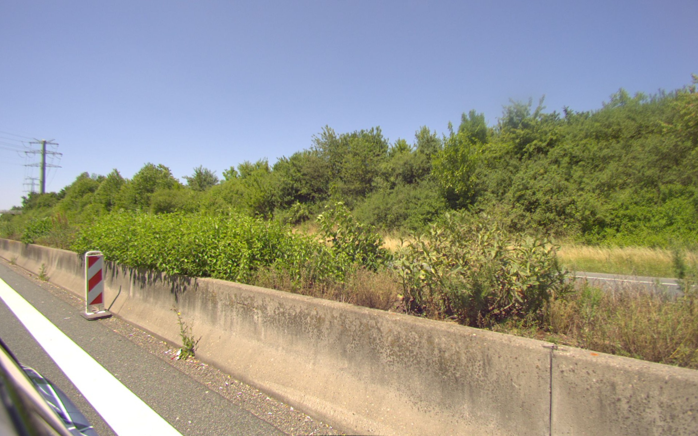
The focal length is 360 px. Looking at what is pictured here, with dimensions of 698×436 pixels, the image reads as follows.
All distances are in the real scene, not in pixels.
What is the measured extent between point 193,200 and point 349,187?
31306 mm

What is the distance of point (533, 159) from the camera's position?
25280 mm

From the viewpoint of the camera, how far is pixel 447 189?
1012 inches

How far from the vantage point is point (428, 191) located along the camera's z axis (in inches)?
1124

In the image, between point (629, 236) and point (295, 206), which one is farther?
point (295, 206)

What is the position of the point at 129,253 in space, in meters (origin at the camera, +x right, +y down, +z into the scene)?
(-3.32, 0.55, 5.62)

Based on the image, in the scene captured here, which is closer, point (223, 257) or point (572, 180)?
point (223, 257)

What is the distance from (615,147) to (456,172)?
9.48 metres

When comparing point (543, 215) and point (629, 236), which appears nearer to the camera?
point (629, 236)

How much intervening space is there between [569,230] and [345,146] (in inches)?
924

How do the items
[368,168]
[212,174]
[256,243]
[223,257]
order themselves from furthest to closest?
[212,174]
[368,168]
[256,243]
[223,257]

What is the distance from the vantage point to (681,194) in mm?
18490

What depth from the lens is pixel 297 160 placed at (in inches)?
1607

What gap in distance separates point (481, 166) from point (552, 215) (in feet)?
27.2

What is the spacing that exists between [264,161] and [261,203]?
1731 cm

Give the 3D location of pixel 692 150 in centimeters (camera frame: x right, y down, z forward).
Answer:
(1924, -357, 2000)

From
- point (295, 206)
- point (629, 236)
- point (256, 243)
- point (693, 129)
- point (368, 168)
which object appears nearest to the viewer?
point (256, 243)

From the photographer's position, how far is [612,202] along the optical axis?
2007 cm

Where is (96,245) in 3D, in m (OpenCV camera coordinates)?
(-4.32, 0.49, 6.34)

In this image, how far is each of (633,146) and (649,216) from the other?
18.5ft

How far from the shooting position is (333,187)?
3450 cm

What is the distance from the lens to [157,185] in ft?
234

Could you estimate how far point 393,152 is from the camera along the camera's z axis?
37134mm
